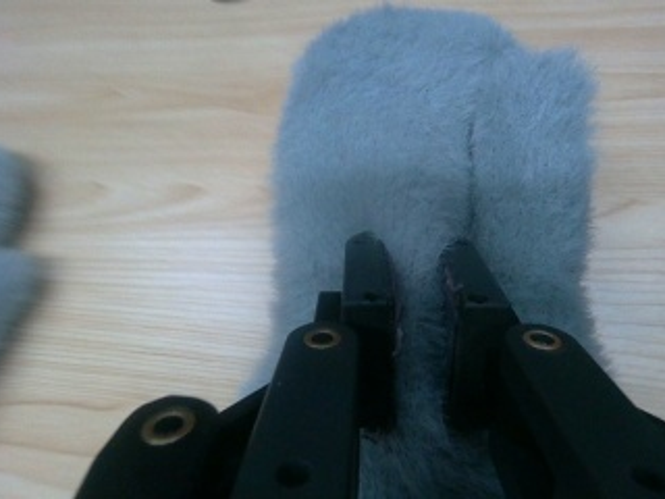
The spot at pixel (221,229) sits 197mm from the camera.
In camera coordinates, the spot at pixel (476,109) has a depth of 112mm.
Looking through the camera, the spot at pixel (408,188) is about 104mm away.
